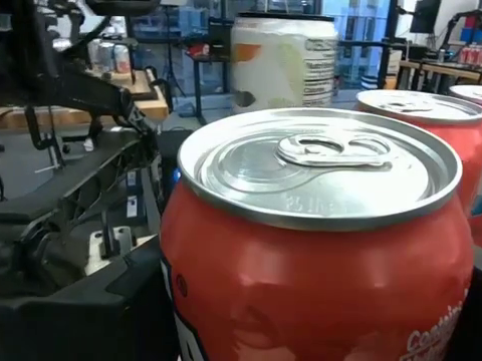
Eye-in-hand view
How much left-right adjustment before the fingers are lined up with the white can at (283, 60)? (Unit: centimeters) Tell me briefly.
=> Approximately 0.7 centimeters to the left.
How far does the red can at (318, 262) sit from the gripper fingertips? (Unit: centimeters) Tell me briefly.
=> Roughly 5.2 centimeters.
Where is the white can at (283, 60) vertically relative to where my hand is pointing, in the wrist camera image? (Unit: centimeters) Tell me briefly.
=> You need 5.3 centimeters up.
Along the approach vector, what's the offset from the TCP to the white can at (283, 60)? (Unit: centimeters) Tell me briefly.
=> Looks like 7.5 centimeters.
